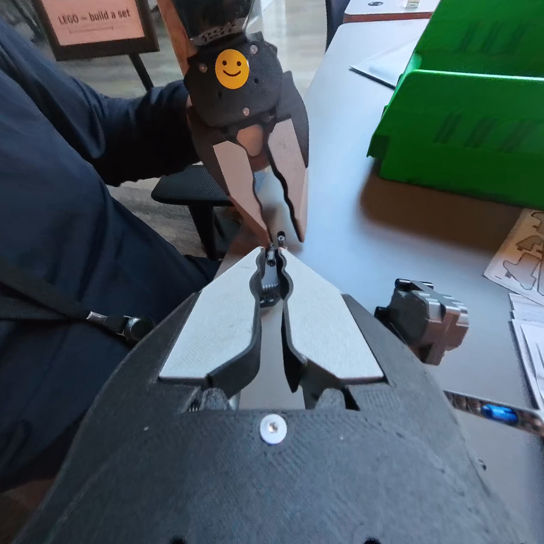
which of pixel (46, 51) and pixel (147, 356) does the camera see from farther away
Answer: Pixel (46, 51).
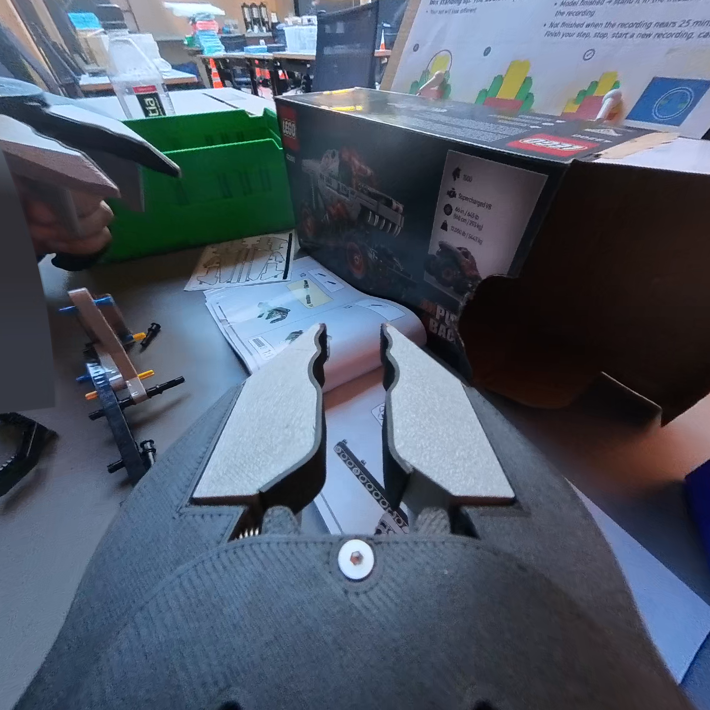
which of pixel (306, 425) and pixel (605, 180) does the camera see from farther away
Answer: Pixel (605, 180).
